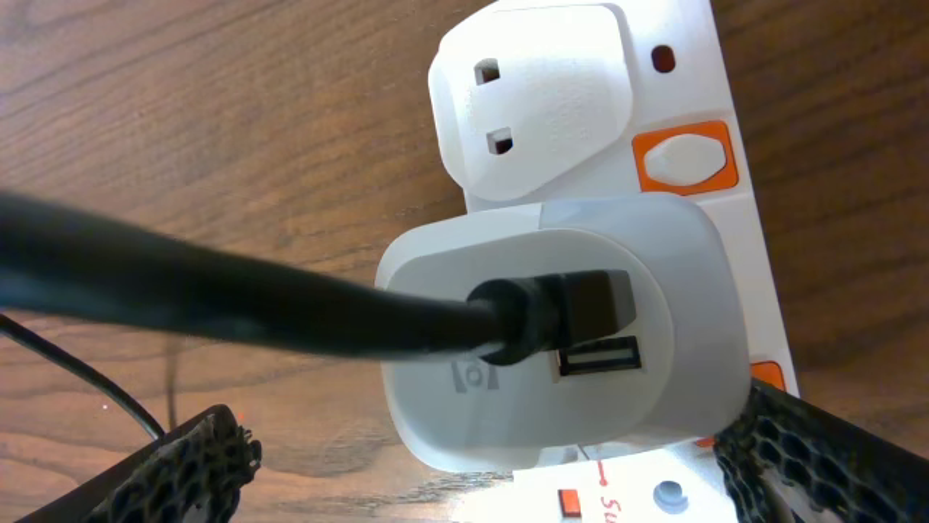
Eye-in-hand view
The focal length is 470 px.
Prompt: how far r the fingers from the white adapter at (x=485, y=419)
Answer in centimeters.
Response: ~1.3 cm

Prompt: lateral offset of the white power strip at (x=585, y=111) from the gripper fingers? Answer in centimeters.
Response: 2.8 cm right

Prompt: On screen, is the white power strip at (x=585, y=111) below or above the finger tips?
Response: above

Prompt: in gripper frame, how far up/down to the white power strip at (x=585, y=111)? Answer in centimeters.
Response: 5.7 cm up

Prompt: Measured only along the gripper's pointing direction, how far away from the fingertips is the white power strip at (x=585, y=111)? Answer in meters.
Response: ~0.039 m

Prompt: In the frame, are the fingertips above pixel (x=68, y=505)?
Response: yes

